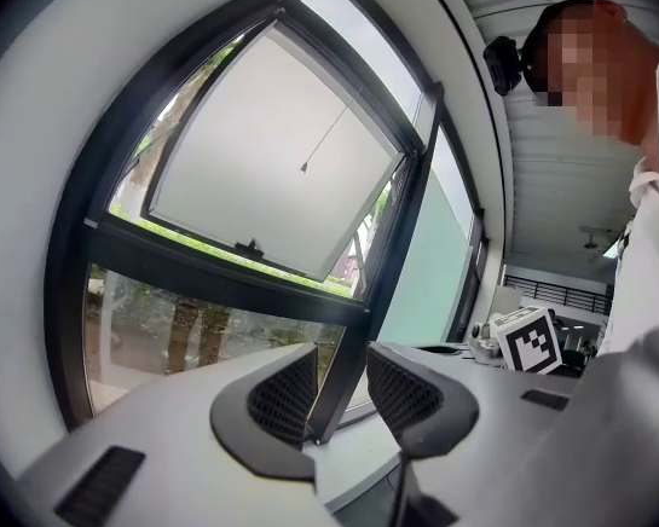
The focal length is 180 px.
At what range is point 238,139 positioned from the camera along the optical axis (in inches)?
20.16

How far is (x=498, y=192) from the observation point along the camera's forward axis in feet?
4.723

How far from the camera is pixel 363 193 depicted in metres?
0.845

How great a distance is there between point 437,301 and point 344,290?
1058 mm

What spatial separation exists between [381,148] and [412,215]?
0.371 m

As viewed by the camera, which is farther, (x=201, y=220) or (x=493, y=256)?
(x=493, y=256)

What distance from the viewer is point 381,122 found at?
639 millimetres

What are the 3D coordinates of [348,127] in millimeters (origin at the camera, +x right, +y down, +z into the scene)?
(75, -571, 652)

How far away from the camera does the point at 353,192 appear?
0.818 meters

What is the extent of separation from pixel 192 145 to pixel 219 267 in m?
0.450

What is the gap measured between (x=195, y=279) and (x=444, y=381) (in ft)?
1.429

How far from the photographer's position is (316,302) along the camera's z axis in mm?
542

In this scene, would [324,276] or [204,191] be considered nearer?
[204,191]

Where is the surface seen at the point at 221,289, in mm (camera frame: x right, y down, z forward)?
(-242, 60, 381)

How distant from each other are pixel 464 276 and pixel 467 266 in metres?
0.121

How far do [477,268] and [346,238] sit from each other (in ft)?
7.607

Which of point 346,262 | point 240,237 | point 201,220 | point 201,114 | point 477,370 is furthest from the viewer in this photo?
point 346,262

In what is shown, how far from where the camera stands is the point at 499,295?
207.1cm

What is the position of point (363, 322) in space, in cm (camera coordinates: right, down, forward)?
(13.4, 23.7, 70.7)

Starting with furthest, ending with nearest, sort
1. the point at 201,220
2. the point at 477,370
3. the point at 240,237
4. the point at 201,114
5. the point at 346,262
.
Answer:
the point at 346,262, the point at 240,237, the point at 201,220, the point at 201,114, the point at 477,370

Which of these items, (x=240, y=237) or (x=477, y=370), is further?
(x=240, y=237)

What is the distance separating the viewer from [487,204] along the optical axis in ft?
5.615

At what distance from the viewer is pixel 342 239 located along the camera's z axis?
90.7 cm
